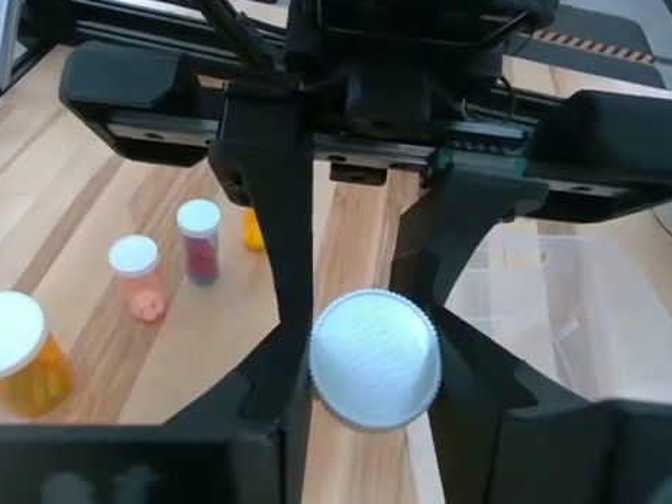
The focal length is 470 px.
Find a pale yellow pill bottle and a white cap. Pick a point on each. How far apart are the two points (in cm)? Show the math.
Pale yellow pill bottle: at (2, 354), depth ≈ 21.5 cm
White cap: at (372, 358), depth ≈ 8.6 cm
Offset in the image plane ≈ 15.2 cm
Depth offset = 21.5 - 8.6 = 12.9 cm
Total distance = √(offset in the image plane² + depth offset²) = √(15.2² + 12.9²) = 19.9 cm
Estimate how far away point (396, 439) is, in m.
0.276
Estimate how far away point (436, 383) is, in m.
0.070
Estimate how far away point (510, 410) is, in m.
0.060
